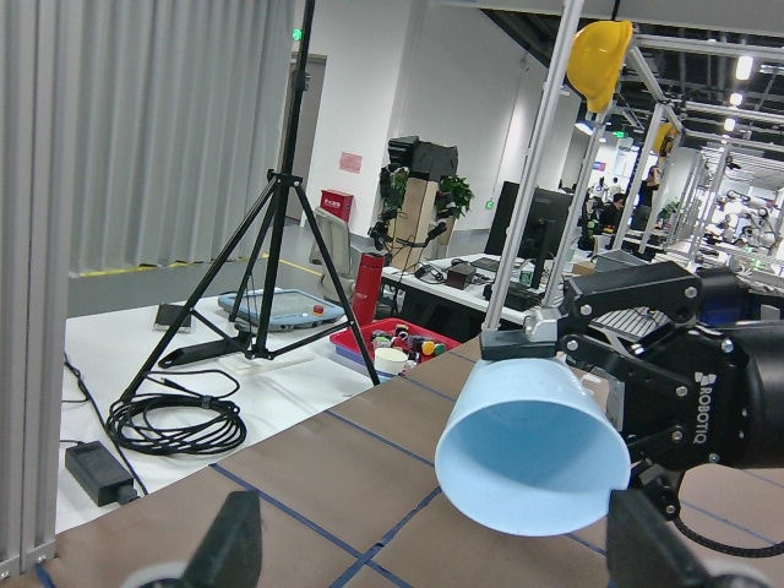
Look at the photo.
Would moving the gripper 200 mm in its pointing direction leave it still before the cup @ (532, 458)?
No
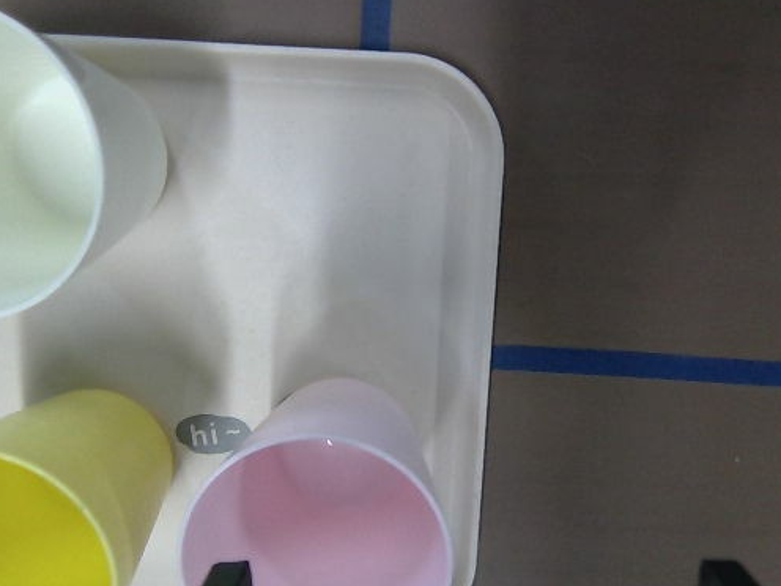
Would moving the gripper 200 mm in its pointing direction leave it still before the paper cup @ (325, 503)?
No
